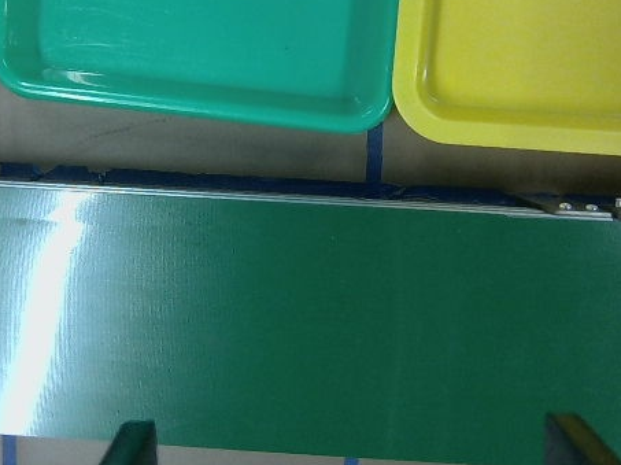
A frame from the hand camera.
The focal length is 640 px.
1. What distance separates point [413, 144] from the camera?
0.411 meters
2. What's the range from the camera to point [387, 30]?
0.379 meters
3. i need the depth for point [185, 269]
0.356 meters
